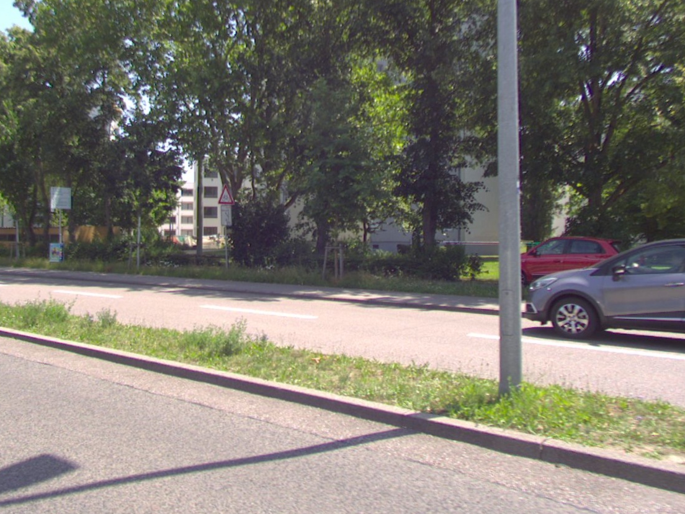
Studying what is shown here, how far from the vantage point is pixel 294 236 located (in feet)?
87.1

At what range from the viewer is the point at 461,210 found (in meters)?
22.5

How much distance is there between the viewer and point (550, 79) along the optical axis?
17130 millimetres

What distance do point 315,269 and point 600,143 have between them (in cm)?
1017

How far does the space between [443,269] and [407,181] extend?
126 inches

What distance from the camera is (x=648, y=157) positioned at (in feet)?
60.2

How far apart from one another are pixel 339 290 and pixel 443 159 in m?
7.22

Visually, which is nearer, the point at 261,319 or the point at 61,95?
the point at 261,319

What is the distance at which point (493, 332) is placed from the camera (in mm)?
10066

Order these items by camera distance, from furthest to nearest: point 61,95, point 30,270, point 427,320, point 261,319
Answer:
point 61,95 > point 30,270 > point 427,320 > point 261,319

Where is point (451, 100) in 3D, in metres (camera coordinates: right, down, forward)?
(4.00, -5.67, 23.35)

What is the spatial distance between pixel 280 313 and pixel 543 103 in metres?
10.9

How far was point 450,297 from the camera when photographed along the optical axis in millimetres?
15449

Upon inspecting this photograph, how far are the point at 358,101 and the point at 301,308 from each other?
11904 millimetres

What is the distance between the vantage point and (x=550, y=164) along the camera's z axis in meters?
19.8

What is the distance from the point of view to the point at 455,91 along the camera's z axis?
861 inches

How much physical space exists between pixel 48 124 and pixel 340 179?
20723 mm

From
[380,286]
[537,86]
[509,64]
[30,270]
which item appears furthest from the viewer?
[30,270]

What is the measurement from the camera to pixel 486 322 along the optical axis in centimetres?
1152

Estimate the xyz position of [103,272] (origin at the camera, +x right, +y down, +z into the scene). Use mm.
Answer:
(-9610, 626, 24065)

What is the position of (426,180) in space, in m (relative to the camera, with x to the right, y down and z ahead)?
(2.83, -2.52, 21.52)

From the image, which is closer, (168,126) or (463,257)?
(463,257)

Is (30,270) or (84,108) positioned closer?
(30,270)
